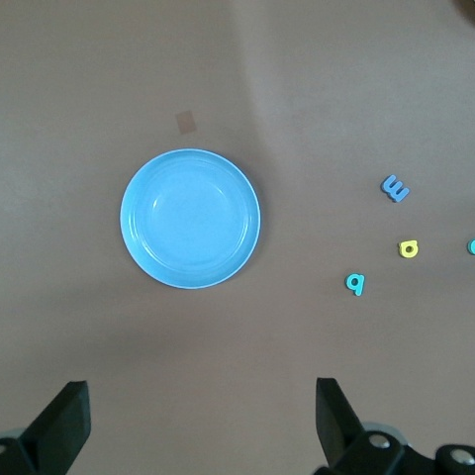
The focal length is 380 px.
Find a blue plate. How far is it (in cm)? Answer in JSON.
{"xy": [189, 210], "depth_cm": 55.8}
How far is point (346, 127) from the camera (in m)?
0.543
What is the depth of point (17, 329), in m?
0.591
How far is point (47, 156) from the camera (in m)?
0.555
